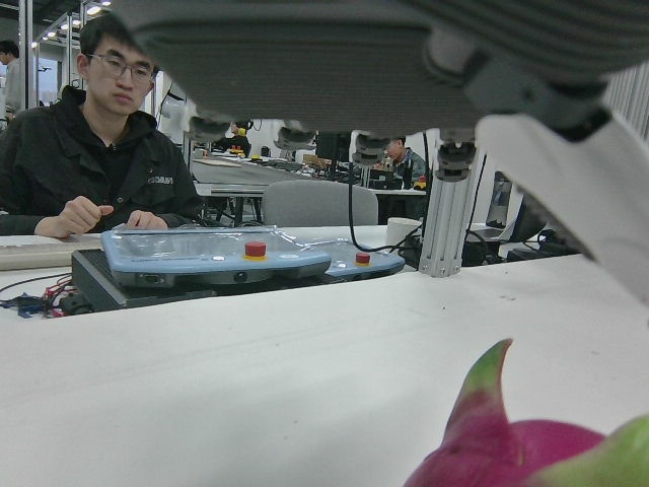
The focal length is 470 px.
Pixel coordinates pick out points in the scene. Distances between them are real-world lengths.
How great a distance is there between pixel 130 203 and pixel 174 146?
231 millimetres

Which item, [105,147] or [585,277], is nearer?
[585,277]

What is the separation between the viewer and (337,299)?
1.822 ft

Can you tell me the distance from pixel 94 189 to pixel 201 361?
0.987 m

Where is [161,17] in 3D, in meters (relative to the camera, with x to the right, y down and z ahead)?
(-0.032, -0.043, 0.090)

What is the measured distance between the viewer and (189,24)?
8.8 centimetres

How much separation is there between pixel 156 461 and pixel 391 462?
136mm

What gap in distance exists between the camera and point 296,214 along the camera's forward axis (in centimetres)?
148.7

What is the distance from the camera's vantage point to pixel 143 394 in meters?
0.322

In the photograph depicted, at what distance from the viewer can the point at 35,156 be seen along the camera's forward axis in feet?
3.693

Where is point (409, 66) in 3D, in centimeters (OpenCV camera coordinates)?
(1.7, -3.7, 9.8)

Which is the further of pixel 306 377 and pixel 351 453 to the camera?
pixel 306 377

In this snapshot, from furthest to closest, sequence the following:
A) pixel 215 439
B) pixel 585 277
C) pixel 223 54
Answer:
pixel 585 277
pixel 215 439
pixel 223 54

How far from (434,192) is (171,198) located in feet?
2.846

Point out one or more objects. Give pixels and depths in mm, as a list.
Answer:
- seated person (91, 152): 1209 mm

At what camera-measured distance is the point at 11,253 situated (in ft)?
2.572

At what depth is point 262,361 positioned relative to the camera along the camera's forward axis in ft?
1.268

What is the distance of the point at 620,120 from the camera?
0.087 meters
